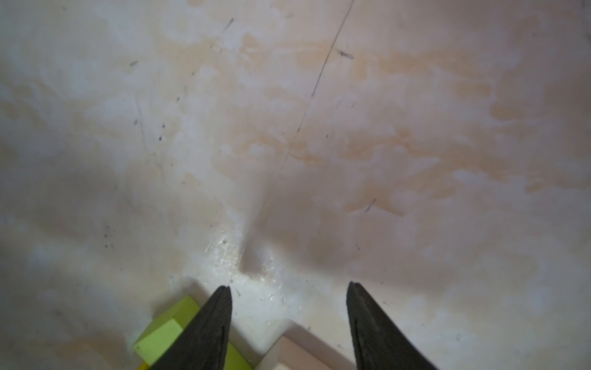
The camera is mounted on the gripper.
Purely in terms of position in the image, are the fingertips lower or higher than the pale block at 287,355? higher
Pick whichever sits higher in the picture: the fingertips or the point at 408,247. the point at 408,247
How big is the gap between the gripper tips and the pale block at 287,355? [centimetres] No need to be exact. 4
